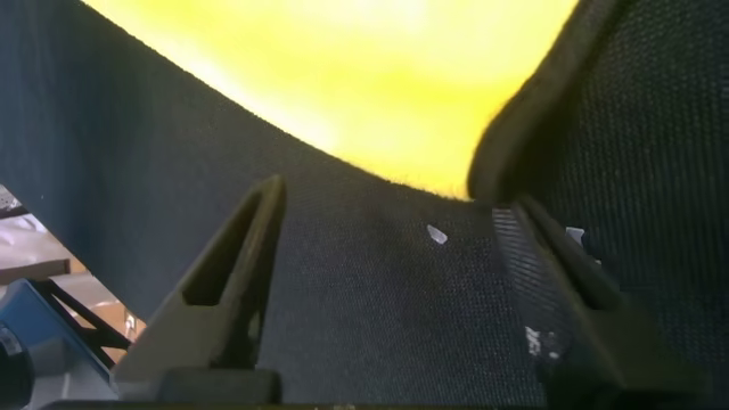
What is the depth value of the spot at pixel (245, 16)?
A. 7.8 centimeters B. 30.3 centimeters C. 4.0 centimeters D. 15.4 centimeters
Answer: D
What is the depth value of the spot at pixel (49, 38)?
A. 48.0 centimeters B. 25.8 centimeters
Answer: B
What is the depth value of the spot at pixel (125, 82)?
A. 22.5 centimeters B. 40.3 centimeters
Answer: A
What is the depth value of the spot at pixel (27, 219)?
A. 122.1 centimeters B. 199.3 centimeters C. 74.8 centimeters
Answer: A
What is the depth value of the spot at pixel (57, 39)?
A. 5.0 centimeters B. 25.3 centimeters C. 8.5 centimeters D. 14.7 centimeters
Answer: B
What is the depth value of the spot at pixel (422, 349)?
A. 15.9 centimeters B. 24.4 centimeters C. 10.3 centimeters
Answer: A
